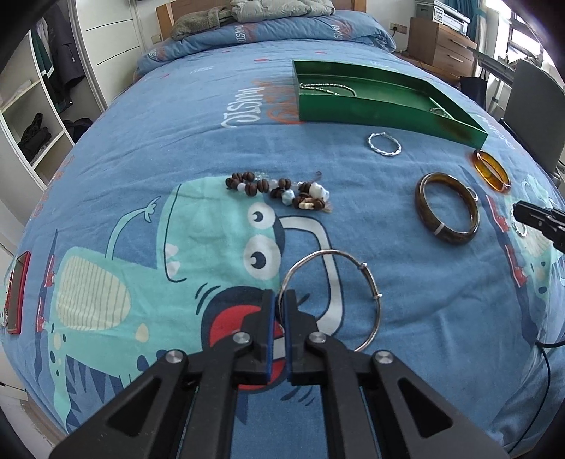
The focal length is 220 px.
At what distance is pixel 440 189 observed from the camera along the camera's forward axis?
6.52 inches

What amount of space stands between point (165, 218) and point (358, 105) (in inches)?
9.18

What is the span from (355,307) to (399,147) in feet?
0.586

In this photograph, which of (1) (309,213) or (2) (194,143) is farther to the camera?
(2) (194,143)

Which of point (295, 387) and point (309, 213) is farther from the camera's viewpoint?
point (309, 213)

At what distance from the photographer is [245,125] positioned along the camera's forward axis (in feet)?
0.754

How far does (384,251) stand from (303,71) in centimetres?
38.1

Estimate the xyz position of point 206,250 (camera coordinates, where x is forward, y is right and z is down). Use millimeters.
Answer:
(155, -55, 9)

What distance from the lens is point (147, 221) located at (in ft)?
0.569

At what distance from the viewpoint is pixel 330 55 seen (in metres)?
0.497

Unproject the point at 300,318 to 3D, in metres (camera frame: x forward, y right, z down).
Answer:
(0.093, 0.009, 0.036)

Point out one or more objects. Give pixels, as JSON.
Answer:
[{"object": "red phone", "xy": [15, 293]}, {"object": "thin silver wire bangle", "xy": [367, 275]}, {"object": "beaded bracelet", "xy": [278, 192]}]

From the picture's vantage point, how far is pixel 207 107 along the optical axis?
0.914ft

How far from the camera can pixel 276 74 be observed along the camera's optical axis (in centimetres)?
34.8

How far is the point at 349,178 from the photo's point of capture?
0.587ft

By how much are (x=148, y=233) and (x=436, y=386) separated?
10.14 inches

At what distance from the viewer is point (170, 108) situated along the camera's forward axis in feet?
1.023
